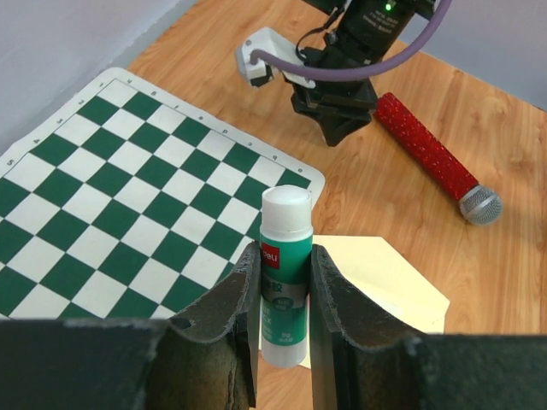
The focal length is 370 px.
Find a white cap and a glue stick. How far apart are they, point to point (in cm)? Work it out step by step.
White cap: pixel (288, 198), depth ≈ 12.5 cm
Glue stick: pixel (285, 231), depth ≈ 12.6 cm
Gap in the image plane ≈ 1.1 cm
Depth gap = 12.6 − 12.5 = 0.1 cm
Distance = √(gap in the image plane² + depth gap²) = √(1.1² + 0.1²) = 1.1 cm
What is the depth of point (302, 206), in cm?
12.5
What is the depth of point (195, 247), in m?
0.408
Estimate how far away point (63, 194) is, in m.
0.402
